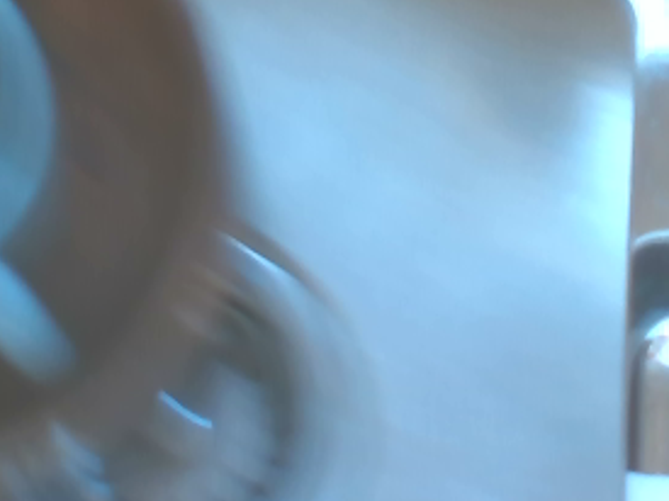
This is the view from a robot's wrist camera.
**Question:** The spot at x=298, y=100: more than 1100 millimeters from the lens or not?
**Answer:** No

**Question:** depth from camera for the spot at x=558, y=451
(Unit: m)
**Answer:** 0.450 meters

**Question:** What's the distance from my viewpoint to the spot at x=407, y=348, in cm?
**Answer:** 45.8 centimeters

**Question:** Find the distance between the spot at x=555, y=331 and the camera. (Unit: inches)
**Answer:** 18.0 inches

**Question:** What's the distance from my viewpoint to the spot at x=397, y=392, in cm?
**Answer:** 45.6 centimeters

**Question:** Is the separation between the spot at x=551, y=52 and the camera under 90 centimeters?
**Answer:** Yes

